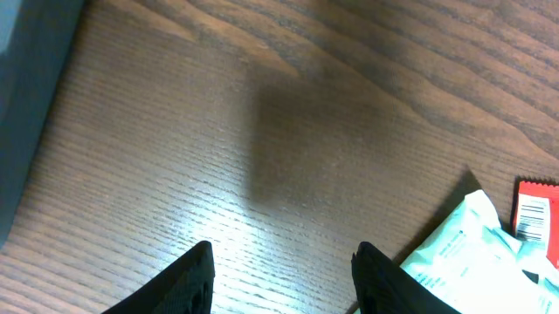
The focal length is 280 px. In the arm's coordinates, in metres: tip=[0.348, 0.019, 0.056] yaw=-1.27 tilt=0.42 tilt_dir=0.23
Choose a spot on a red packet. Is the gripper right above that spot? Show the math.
Red packet: pixel (536, 214)
Where the gripper would land: (276, 212)
Offset right in the picture ~ 0.145 m
Offset up in the picture ~ 0.001 m
Picture right, in the arm's axes = (cos(yaw), sin(yaw)) = (cos(-1.27), sin(-1.27)) = (0.296, -0.955)
Picture up, in the arm's axes = (-sin(yaw), cos(yaw)) = (0.955, 0.296)
Move = offset right * picture right + offset up * picture up = 0.145 * (0.296, -0.955) + 0.001 * (0.955, 0.296) = (0.044, -0.138) m
Target = tip + move = (0.348, 0.019) + (0.044, -0.138) = (0.392, -0.119) m
Length of the move = sqrt(0.044**2 + (-0.138)**2) = 0.145 m
Lined up (within 0.02 m)? 0.145 >= 0.02, so no
